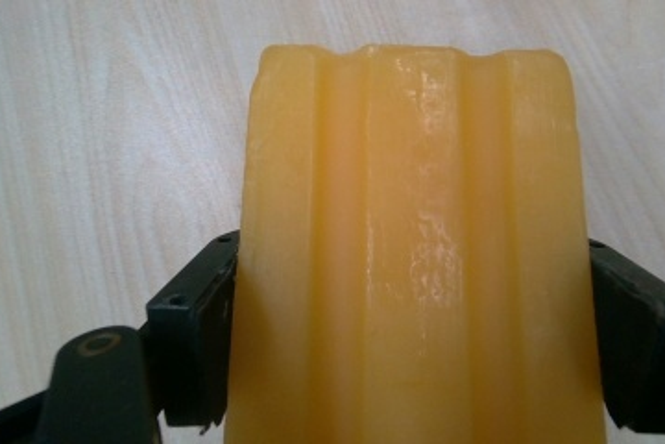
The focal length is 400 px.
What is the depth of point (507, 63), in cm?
8.3
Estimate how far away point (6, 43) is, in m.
0.137
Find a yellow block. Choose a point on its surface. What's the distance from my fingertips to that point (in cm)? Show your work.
Where the fingertips would meet: at (395, 245), depth ≈ 11.2 cm
Yellow block: at (416, 250), depth ≈ 7.5 cm
Ahead = object depth − fingertip depth = 7.5 − 11.2 = -3.7 cm
Right of the fingertips ≈ 0.1 cm
Down from the fingertips ≈ -0.1 cm
Total distance = √(ahead² + right² + down²) = √((-3.7)² + 0.1² + (-0.1)²) = 3.7 cm
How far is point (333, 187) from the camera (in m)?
0.078
